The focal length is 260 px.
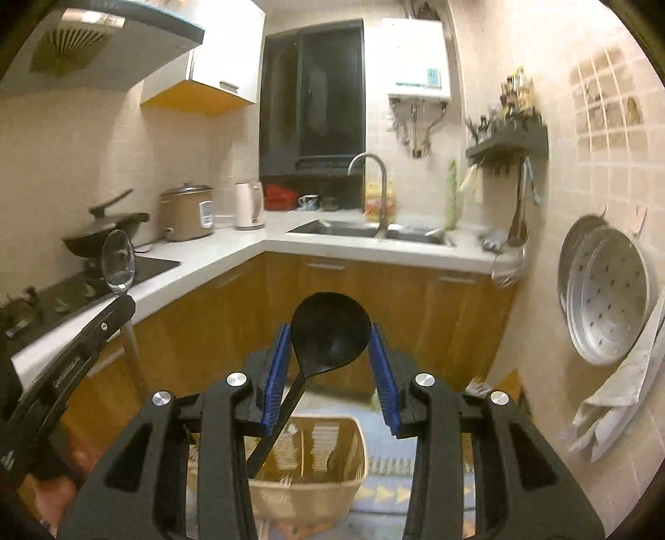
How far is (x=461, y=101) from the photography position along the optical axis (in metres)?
1.01

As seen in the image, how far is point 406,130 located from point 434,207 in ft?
1.52

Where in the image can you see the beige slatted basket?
[308,486]

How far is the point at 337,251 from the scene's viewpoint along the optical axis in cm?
94.2

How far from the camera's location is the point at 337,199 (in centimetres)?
151.8

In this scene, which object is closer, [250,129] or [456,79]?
[456,79]

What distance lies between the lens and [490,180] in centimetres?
100.9

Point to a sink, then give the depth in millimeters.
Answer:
(366,229), 1272 millimeters

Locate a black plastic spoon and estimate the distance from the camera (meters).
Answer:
(331, 332), 0.122 meters

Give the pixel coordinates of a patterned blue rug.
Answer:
(387, 494)

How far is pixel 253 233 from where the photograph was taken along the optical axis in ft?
3.67

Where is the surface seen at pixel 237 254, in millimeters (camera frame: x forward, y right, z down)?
(845, -324, -57)

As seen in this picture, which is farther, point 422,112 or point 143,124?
point 422,112

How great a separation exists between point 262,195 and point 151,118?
2.415 feet

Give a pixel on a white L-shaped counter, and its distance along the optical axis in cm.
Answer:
(291, 245), 98.8 cm

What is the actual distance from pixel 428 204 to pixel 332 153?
64.9 centimetres

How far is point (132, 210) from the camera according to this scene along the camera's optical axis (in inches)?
34.93

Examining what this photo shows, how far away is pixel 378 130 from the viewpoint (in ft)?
4.16

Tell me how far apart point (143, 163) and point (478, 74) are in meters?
1.72

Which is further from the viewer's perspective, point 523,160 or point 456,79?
point 456,79

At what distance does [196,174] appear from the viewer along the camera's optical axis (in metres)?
1.25

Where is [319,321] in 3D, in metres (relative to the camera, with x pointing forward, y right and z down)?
(0.122, -0.006, 0.024)
